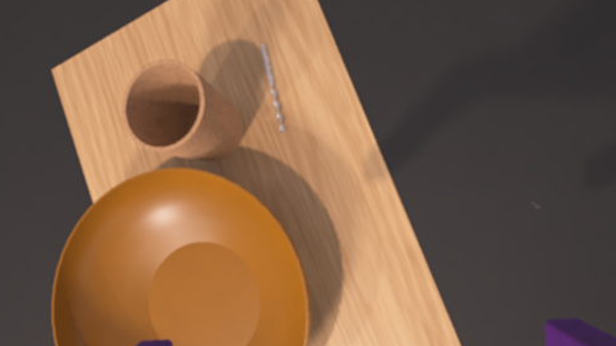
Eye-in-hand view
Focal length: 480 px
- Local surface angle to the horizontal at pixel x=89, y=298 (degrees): 46
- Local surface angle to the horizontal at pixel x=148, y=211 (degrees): 37
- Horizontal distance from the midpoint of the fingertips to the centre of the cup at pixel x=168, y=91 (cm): 16.3
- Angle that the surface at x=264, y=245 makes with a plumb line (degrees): 61
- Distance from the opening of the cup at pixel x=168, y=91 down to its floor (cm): 6.0
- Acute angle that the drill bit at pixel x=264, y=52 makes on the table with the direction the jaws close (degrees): 80
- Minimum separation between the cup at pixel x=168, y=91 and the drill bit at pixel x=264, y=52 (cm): 2.5
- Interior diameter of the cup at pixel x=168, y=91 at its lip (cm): 4.6
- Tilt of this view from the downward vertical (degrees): 18
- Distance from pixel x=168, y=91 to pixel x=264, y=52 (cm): 6.8
